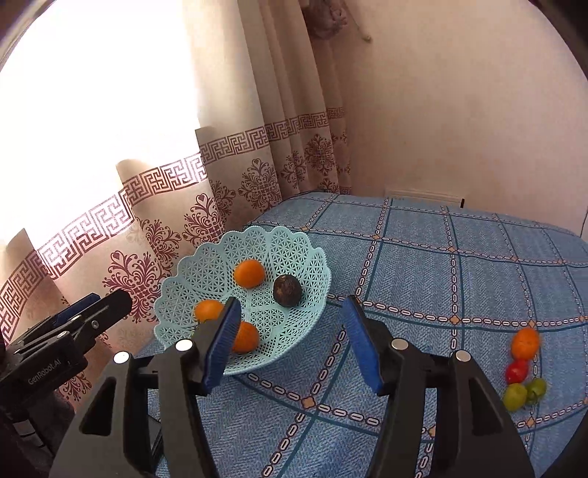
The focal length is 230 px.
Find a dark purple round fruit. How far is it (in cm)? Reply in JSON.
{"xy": [286, 286], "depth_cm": 25.3}
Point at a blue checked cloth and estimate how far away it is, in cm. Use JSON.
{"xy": [452, 279], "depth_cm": 24.4}
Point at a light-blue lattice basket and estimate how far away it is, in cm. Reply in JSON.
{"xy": [205, 274], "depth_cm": 31.1}
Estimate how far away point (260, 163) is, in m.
0.49
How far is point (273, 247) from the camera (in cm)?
32.0
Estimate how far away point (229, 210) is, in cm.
56.5
